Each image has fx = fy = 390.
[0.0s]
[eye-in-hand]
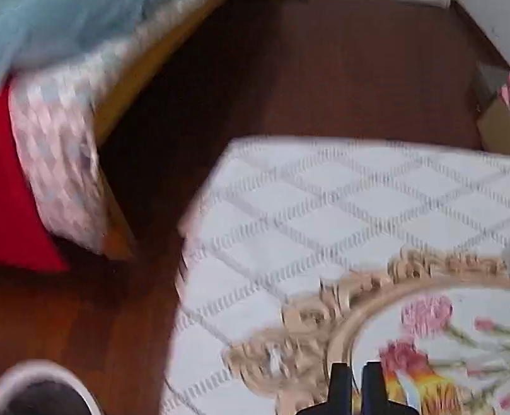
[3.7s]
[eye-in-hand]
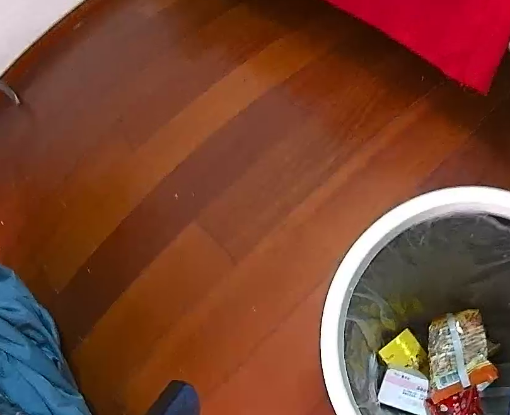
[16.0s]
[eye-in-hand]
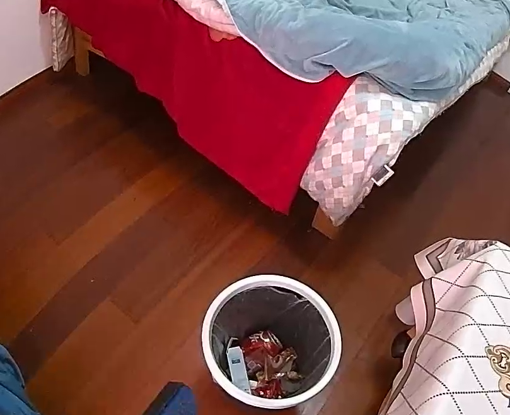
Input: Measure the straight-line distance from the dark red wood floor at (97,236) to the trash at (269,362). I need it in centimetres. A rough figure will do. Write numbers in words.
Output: Sixty-three centimetres
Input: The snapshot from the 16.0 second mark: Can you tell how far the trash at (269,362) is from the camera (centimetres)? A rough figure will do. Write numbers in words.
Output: Seventy-seven centimetres
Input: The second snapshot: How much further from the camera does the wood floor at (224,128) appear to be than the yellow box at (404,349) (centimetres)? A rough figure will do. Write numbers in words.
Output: Thirty-two centimetres
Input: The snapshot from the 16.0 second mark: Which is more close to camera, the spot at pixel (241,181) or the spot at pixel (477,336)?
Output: The spot at pixel (477,336)
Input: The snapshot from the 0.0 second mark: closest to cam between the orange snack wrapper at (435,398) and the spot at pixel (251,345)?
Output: The orange snack wrapper at (435,398)
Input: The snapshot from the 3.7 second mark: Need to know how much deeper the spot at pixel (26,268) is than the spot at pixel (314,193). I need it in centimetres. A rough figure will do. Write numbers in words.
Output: Twelve centimetres
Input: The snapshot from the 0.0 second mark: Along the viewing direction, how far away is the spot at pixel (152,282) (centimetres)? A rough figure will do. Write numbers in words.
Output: Eighty-six centimetres
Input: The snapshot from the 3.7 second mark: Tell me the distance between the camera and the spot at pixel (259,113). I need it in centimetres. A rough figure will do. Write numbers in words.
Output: Seventy-five centimetres
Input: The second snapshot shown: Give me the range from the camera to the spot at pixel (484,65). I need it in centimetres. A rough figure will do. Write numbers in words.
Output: Fifty-one centimetres
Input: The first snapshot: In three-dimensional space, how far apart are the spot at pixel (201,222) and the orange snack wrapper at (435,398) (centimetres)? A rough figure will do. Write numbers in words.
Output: Twenty-six centimetres
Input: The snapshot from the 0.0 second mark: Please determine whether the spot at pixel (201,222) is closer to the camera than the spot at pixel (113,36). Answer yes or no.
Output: Yes
